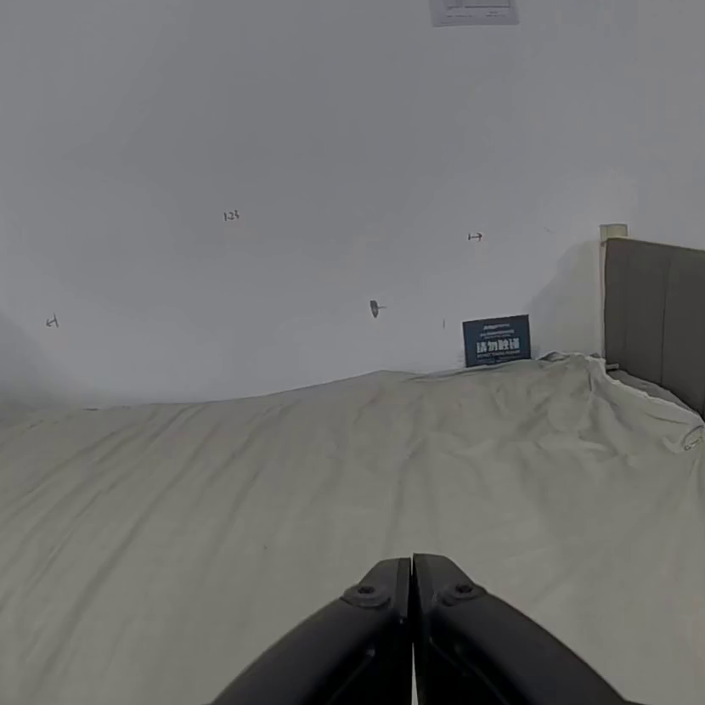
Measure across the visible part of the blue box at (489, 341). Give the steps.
Real span ≈ 17.8 cm
Edges: (465, 344), (530, 337)
Apparent span = √((530 − 465)² + (344 − 337)²) = 65 px
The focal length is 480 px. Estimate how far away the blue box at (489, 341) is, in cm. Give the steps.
Distance = focal length × real span ÷ apparent span = 480 × 17.8 ÷ 65 = 131.4 cm
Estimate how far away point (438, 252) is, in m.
1.208
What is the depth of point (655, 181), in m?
1.183
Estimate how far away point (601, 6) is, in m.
1.039
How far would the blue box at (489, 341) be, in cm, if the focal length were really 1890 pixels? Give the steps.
Distance = focal length × real span ÷ apparent span = 1890 × 17.8 ÷ 65 = 517.6 cm
